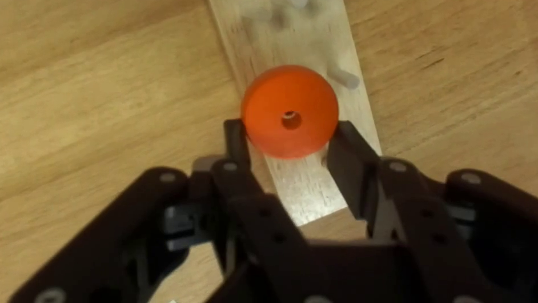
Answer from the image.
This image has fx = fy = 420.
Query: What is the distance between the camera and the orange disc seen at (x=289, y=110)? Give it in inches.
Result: 6.1 in.
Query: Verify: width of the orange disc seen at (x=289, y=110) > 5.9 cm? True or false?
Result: False.
